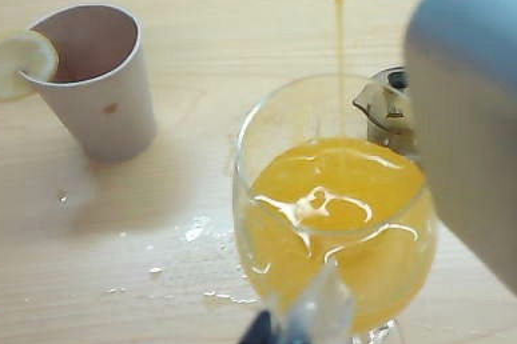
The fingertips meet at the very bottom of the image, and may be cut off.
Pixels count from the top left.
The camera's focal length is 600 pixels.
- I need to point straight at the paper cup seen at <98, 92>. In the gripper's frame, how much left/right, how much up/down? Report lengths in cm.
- 14 cm left, then 10 cm down
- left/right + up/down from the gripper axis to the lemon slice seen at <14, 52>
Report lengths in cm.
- 18 cm left, then 7 cm down
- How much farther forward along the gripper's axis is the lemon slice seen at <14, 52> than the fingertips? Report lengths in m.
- 0.26 m
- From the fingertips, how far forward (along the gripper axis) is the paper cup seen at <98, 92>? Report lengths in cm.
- 26 cm
